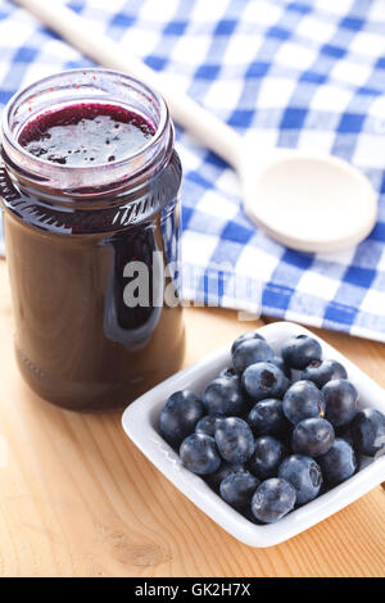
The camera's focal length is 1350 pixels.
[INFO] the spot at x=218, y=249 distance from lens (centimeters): 50.7
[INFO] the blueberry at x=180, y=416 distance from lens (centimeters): 41.5
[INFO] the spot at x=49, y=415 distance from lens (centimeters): 45.3
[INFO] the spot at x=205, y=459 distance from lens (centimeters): 40.3
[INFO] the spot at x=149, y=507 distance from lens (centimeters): 42.7
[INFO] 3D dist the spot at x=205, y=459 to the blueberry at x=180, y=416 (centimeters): 1.9
